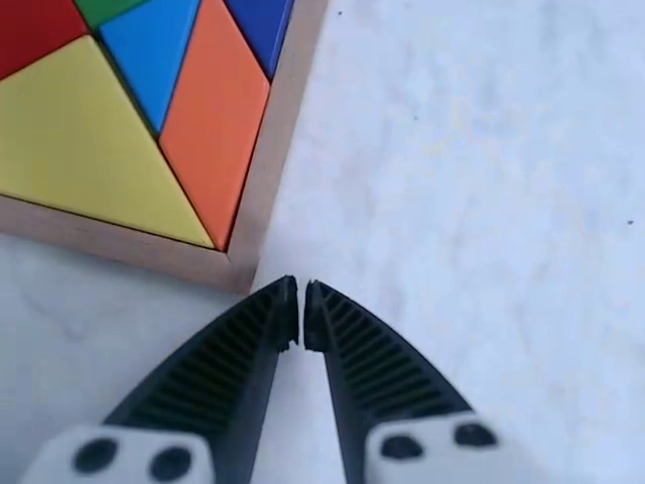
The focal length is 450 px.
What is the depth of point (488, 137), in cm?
13.7
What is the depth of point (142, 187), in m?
0.122
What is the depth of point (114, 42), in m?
0.126
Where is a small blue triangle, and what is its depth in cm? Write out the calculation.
Pixel: (146, 39)
Opposite edges: (107, 45), (179, 67)
Size in the image = sqrt((179 - 107)**2 + (67 - 45)**2) = 75 px
Actual size ~ 2.1 cm
Depth = focal length * actual size / size in the image = 450 * 2.1 / 75 = 12.6 cm
